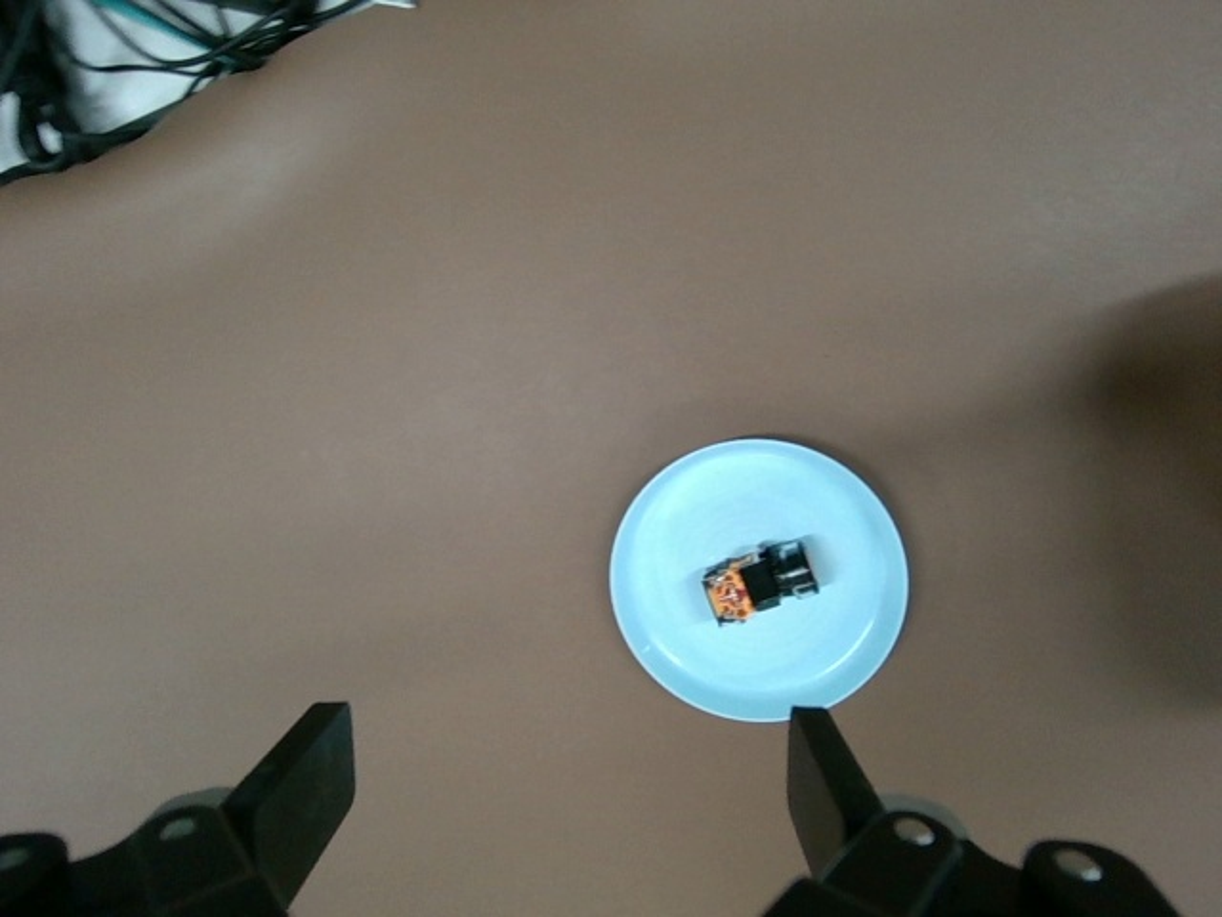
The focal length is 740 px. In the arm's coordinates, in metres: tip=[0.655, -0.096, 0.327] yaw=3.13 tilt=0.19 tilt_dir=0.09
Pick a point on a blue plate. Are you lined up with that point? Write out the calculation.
Blue plate: pixel (736, 495)
Spot straight below the gripper: (693, 509)
Error right in the image ≈ 0.027 m
Error up in the image ≈ 0.008 m
Image right, in the arm's axes = (cos(yaw), sin(yaw)) = (cos(3.13), sin(3.13)) = (-1.000, 0.012)
Image up, in the arm's axes = (-sin(yaw), cos(yaw)) = (-0.012, -1.000)
Move = error right * image right + error up * image up = 0.027 * (-1.000, 0.012) + 0.008 * (-0.012, -1.000) = (-0.027, -0.008) m
Target = tip + move = (0.655, -0.096) + (-0.027, -0.008) = (0.628, -0.104) m
Distance to move = sqrt((-0.027)^2 + (-0.008)^2) = 0.028 m
Lined up (within 0.02 m)? 0.028 >= 0.02, so no
